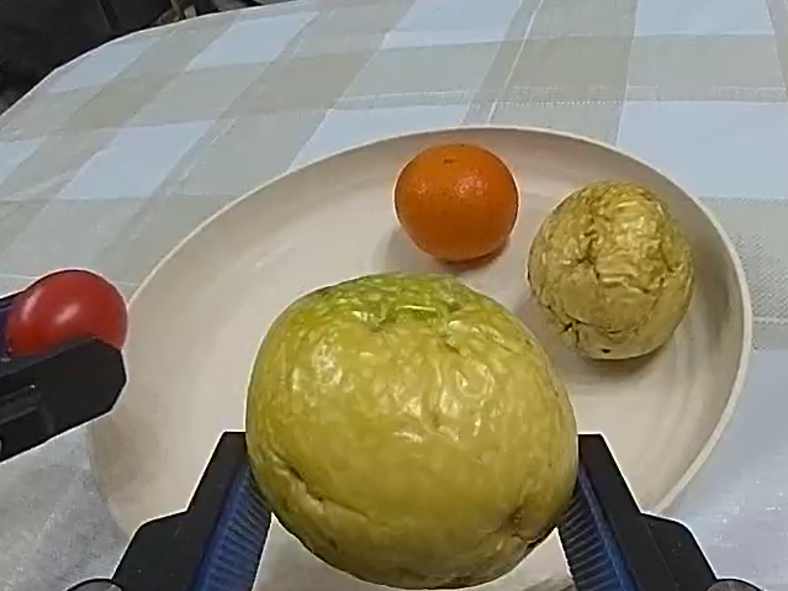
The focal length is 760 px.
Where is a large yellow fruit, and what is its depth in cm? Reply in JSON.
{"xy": [407, 417], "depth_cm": 9.2}
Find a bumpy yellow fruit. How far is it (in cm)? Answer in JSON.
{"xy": [612, 267], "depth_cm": 19.0}
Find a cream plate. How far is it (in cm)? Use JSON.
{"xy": [311, 227], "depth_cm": 29.3}
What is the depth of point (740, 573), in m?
0.15
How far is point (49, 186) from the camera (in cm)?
41.8
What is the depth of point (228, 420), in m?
0.23
